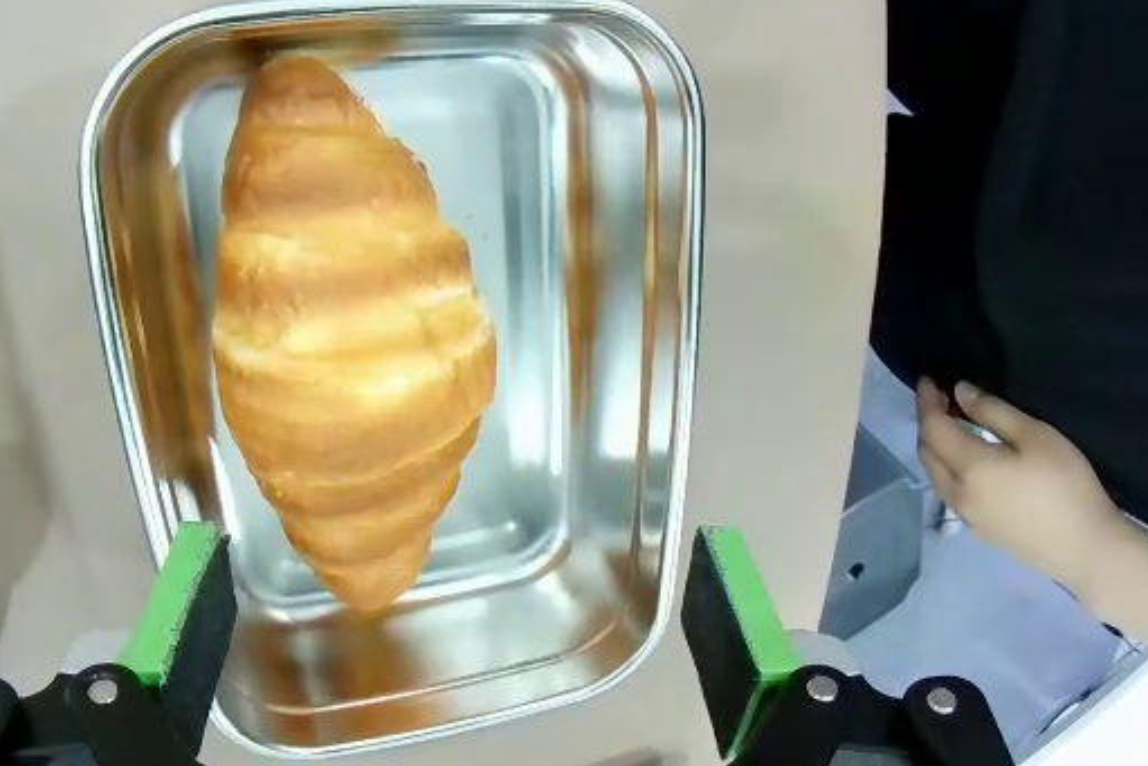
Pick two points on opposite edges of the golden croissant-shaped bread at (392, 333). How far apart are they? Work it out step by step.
Actual size ≈ 6.4 cm
Edges: (214, 333), (493, 333)
Size in the image = 493 − 214 = 279 px
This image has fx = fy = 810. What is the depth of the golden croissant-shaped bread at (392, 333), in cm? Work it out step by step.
Depth = focal length × actual size ÷ size in the image = 810 × 6.4 ÷ 279 = 18.6 cm
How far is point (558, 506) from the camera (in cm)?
24.6
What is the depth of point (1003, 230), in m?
0.335
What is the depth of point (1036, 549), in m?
0.364
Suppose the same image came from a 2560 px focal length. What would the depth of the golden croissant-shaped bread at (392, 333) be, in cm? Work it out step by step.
Depth = focal length × actual size ÷ size in the image = 2560 × 6.4 ÷ 279 = 58.7 cm
